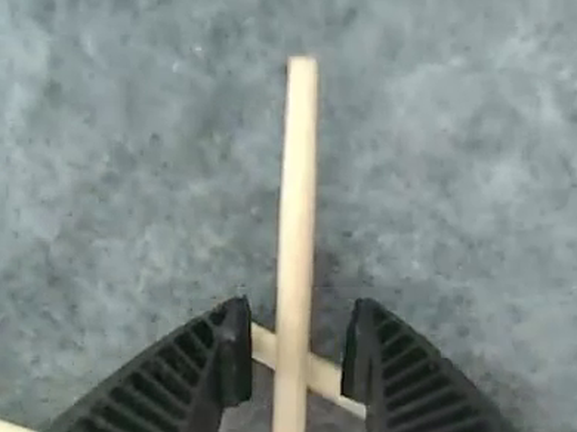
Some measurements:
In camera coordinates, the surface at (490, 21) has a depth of 11.3 centimetres.
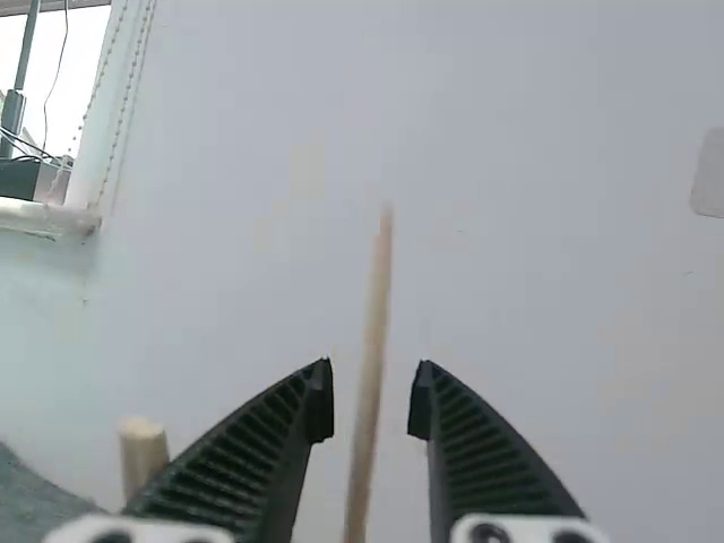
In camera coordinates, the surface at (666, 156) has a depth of 34.9 centimetres.
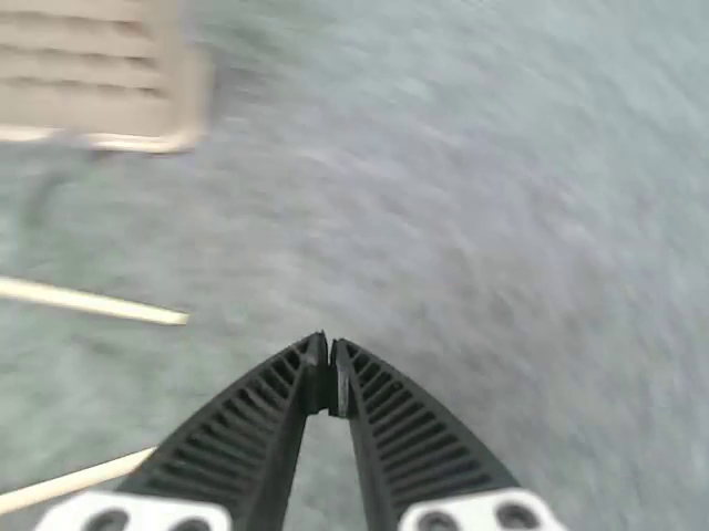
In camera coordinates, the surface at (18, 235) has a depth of 20.2 centimetres.
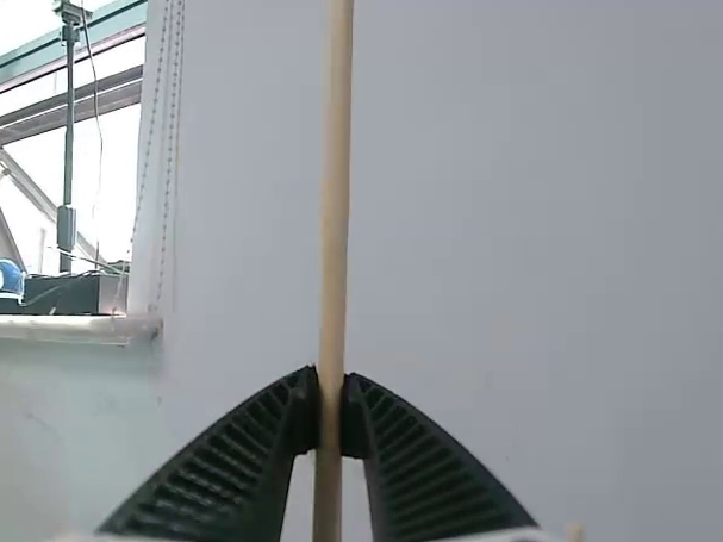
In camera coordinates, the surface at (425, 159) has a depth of 47.6 centimetres.
